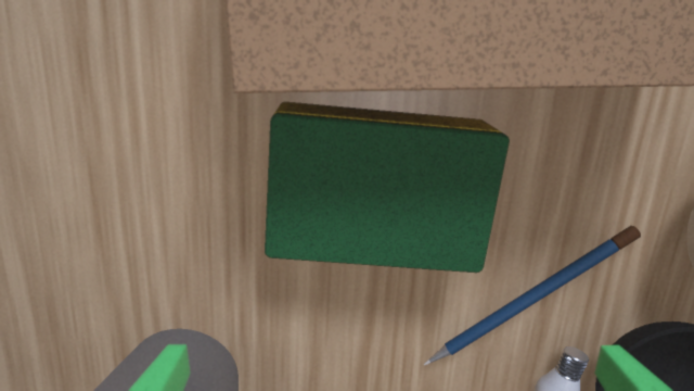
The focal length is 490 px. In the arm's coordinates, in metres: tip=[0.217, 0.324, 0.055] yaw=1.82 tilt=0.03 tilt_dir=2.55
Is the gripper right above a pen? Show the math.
Pen: at (538, 292)
Spot straight below the gripper: (360, 179)
Offset right in the image ~ 0.100 m
Offset up in the image ~ -0.075 m
Image right, in the arm's axes = (cos(yaw), sin(yaw)) = (cos(1.82), sin(1.82)) = (-0.247, 0.969)
Image up, in the arm's axes = (-sin(yaw), cos(yaw)) = (-0.969, -0.247)
Move = offset right * image right + offset up * image up = 0.100 * (-0.247, 0.969) + (-0.075) * (-0.969, -0.247) = (0.048, 0.115) m
Goal = tip + move = (0.217, 0.324) + (0.048, 0.115) = (0.265, 0.439) m
Length of the move = sqrt(0.048**2 + 0.115**2) = 0.125 m
Lined up (within 0.02 m)? 0.125 >= 0.02, so no
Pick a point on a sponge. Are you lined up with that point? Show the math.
Sponge: at (382, 187)
Spot straight below the gripper: (360, 179)
Offset right in the image ~ 0.009 m
Offset up in the image ~ -0.003 m
Image right, in the arm's axes = (cos(yaw), sin(yaw)) = (cos(1.82), sin(1.82)) = (-0.247, 0.969)
Image up, in the arm's axes = (-sin(yaw), cos(yaw)) = (-0.969, -0.247)
Move = offset right * image right + offset up * image up = 0.009 * (-0.247, 0.969) + (-0.003) * (-0.969, -0.247) = (0.001, 0.009) m
Goal = tip + move = (0.217, 0.324) + (0.001, 0.009) = (0.218, 0.333) m
Length of the move = sqrt(0.001**2 + 0.009**2) = 0.009 m
Lined up (within 0.02 m)? 0.009 < 0.02, so yes
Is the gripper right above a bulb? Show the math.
Bulb: at (565, 371)
Spot straight below the gripper: (360, 179)
Offset right in the image ~ 0.118 m
Offset up in the image ~ -0.121 m
Image right, in the arm's axes = (cos(yaw), sin(yaw)) = (cos(1.82), sin(1.82)) = (-0.247, 0.969)
Image up, in the arm's axes = (-sin(yaw), cos(yaw)) = (-0.969, -0.247)
Move = offset right * image right + offset up * image up = 0.118 * (-0.247, 0.969) + (-0.121) * (-0.969, -0.247) = (0.088, 0.144) m
Goal = tip + move = (0.217, 0.324) + (0.088, 0.144) = (0.305, 0.468) m
Length of the move = sqrt(0.088**2 + 0.144**2) = 0.169 m
Lined up (within 0.02 m)? 0.169 >= 0.02, so no
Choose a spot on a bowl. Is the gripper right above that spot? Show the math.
Bowl: at (663, 352)
Spot straight below the gripper: (360, 179)
Offset right in the image ~ 0.181 m
Offset up in the image ~ -0.117 m
Image right, in the arm's axes = (cos(yaw), sin(yaw)) = (cos(1.82), sin(1.82)) = (-0.247, 0.969)
Image up, in the arm's axes = (-sin(yaw), cos(yaw)) = (-0.969, -0.247)
Move = offset right * image right + offset up * image up = 0.181 * (-0.247, 0.969) + (-0.117) * (-0.969, -0.247) = (0.069, 0.204) m
Goal = tip + move = (0.217, 0.324) + (0.069, 0.204) = (0.286, 0.528) m
Length of the move = sqrt(0.069**2 + 0.204**2) = 0.215 m
Lined up (within 0.02 m)? 0.215 >= 0.02, so no
